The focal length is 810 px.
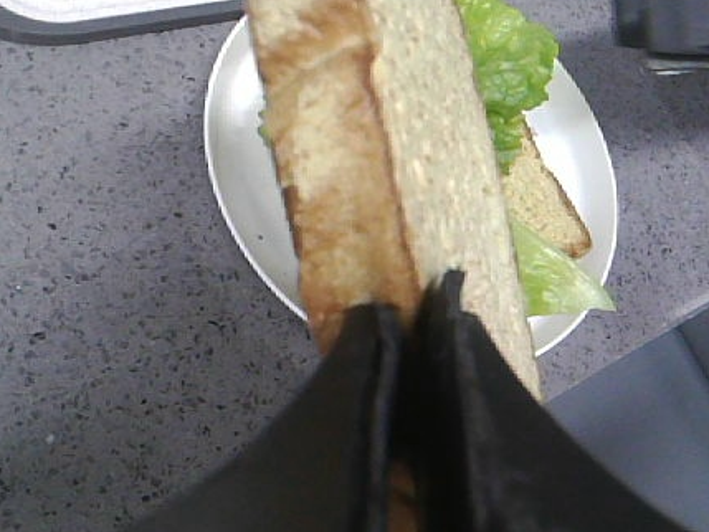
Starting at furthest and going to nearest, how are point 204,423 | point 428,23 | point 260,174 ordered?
point 260,174, point 204,423, point 428,23

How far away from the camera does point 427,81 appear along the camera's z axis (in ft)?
0.461

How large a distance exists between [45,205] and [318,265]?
0.198 m

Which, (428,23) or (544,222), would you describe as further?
(544,222)

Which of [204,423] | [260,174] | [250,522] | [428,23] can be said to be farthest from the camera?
[260,174]

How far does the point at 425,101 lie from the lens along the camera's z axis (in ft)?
0.449

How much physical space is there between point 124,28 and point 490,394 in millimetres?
267

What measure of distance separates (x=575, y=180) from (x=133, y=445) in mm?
216

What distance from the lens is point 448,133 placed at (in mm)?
148

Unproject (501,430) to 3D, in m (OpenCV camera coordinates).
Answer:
(0.015, 0.017, 0.086)

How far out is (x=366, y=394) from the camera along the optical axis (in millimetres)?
94

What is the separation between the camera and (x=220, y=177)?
0.297 m

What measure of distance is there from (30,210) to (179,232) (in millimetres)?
49

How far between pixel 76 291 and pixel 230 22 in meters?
0.131

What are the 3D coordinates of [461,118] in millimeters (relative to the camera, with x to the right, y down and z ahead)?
(22, -30, 160)

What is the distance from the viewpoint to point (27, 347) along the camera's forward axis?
0.274 meters

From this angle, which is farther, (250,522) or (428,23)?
(428,23)

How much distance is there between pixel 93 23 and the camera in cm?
31.1

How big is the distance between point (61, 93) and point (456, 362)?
0.810 feet

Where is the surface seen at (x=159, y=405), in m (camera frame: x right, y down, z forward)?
(-0.064, 0.045, 0.282)

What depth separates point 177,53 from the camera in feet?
1.071

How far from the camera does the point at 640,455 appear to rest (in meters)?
1.343

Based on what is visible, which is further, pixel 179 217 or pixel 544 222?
pixel 544 222
